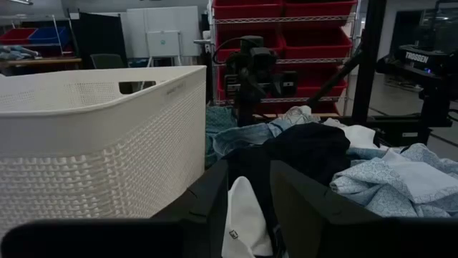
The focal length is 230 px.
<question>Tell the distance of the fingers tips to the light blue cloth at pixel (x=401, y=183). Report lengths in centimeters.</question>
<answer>~19 cm</answer>
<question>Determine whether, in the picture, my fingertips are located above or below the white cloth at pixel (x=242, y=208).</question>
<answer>Above</answer>
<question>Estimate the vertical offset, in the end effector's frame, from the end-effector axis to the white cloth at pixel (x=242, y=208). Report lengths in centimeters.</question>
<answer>Down: 12 cm</answer>
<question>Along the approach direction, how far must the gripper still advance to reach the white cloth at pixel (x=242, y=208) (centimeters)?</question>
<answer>~12 cm</answer>
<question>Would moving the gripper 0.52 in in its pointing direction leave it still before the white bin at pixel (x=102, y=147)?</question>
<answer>Yes</answer>
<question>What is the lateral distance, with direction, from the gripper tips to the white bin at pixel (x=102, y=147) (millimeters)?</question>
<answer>Left: 87 mm</answer>
